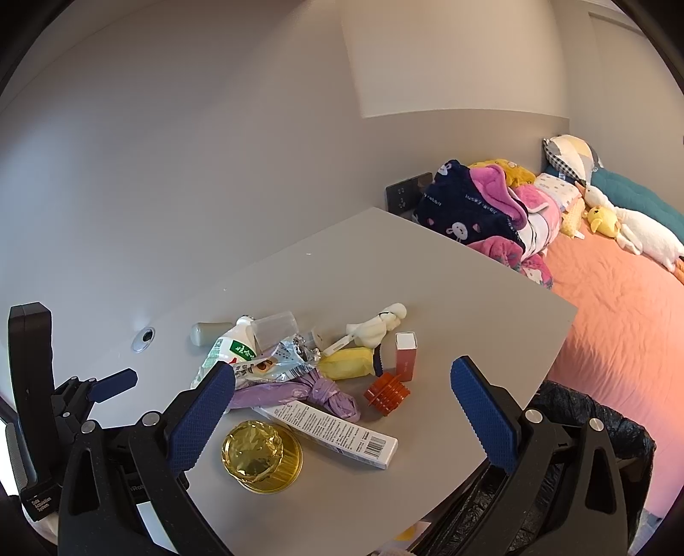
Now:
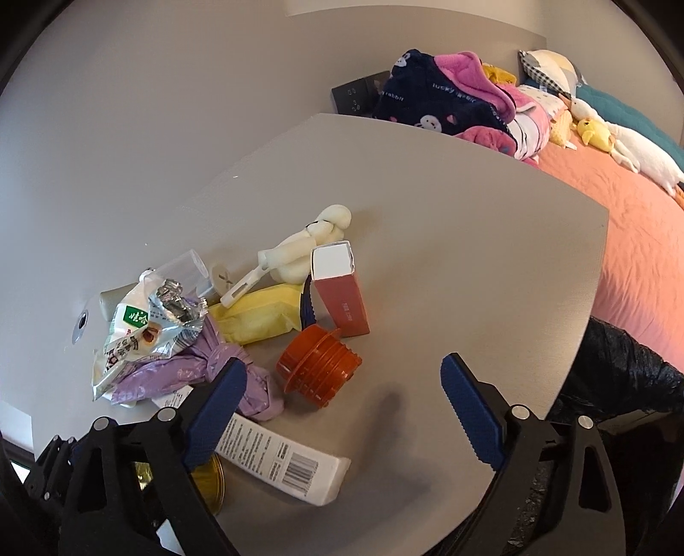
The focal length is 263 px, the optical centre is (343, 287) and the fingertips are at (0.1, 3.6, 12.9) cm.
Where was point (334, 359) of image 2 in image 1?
[397, 390]
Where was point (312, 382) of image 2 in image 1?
[385, 401]
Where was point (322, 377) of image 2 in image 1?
[390, 398]
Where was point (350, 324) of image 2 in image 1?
[404, 374]
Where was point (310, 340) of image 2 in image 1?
[386, 379]
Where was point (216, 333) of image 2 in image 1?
[317, 371]
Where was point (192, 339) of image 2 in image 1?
[304, 372]
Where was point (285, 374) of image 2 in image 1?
[369, 397]
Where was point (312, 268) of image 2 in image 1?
[387, 342]
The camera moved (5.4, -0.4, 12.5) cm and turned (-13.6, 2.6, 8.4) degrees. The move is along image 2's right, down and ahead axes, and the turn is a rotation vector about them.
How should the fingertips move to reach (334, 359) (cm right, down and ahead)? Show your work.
Same point in image 1: (397, 390)
Lens distortion: too large to triangulate
Depth ≈ 12.2 cm
Right of the camera = (x - centre x) · depth / focal length = (334 - 343) · 12.2 / 263 = -0.4 cm
Down from the camera = (y - centre y) · depth / focal length = (359 - 287) · 12.2 / 263 = 3.3 cm
Offset = (right, down, depth) - fingertips = (-0.4, 3.3, 12.2) - (0.1, 3.6, 12.9) = (-0.5, -0.3, -0.7) cm
If I closed now, would that point be between the fingertips? yes
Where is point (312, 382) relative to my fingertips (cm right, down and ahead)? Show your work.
Same point in image 1: (385, 401)
Lens distortion: too large to triangulate
Depth ≈ 12.0 cm
Right of the camera ≈ -1.5 cm
Down from the camera ≈ 4.5 cm
Offset = (right, down, depth) - fingertips = (-1.5, 4.5, 12.0) - (0.1, 3.6, 12.9) = (-1.6, 0.9, -0.9) cm
If I closed now, would that point be between the fingertips? yes
